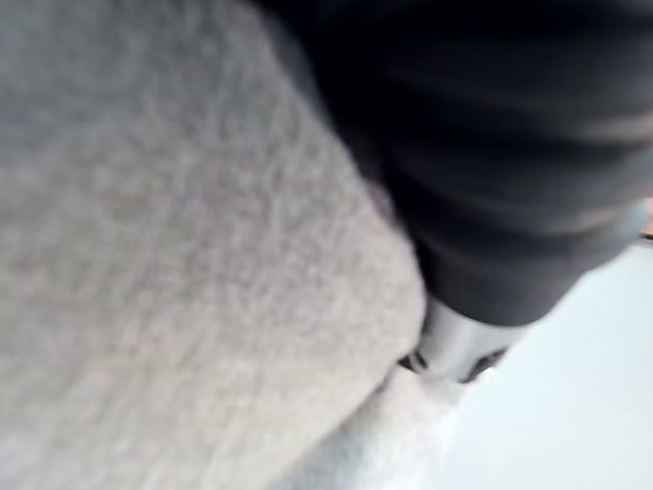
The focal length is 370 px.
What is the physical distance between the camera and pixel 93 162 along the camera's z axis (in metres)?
0.046

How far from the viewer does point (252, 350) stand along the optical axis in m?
0.066

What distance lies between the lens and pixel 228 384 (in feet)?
0.208

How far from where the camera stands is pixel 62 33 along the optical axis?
0.043 meters

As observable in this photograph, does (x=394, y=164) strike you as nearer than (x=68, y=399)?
No

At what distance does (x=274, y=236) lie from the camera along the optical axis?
0.061 meters

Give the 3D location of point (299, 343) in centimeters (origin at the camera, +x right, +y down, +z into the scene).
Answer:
(-0.5, 2.0, 7.3)

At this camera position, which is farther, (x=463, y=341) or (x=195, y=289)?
(x=463, y=341)

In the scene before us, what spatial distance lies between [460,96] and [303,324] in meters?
0.049

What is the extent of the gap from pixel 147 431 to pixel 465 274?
6.3 cm

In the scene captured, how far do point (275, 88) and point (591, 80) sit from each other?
3.6 centimetres

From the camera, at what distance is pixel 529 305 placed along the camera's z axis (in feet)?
0.239

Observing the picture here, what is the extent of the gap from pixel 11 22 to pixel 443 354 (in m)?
0.093

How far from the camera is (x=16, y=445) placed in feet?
0.126

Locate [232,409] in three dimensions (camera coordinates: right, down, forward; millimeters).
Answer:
(-17, 30, 64)

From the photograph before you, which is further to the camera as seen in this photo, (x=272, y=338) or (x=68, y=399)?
(x=272, y=338)

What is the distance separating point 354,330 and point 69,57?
0.207ft

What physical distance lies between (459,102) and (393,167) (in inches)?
0.72

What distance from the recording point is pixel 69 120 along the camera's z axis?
45 mm

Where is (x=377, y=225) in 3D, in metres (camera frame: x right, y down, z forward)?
(0.010, -0.004, 0.073)

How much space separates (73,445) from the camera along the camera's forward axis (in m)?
0.046
